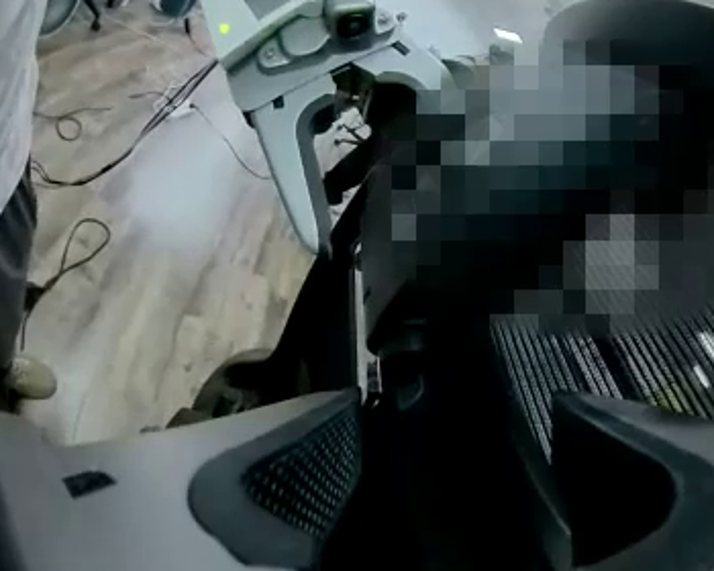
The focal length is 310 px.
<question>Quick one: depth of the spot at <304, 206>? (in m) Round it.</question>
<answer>approximately 0.17 meters</answer>
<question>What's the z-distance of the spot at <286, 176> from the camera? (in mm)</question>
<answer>approximately 169 millimeters</answer>
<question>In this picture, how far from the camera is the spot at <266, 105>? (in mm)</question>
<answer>approximately 163 millimeters</answer>
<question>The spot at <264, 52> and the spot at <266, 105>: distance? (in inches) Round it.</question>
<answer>approximately 1 inch</answer>
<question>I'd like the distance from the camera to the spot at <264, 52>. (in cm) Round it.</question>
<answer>approximately 14 centimeters</answer>
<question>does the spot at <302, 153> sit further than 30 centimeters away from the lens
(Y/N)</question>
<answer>N</answer>
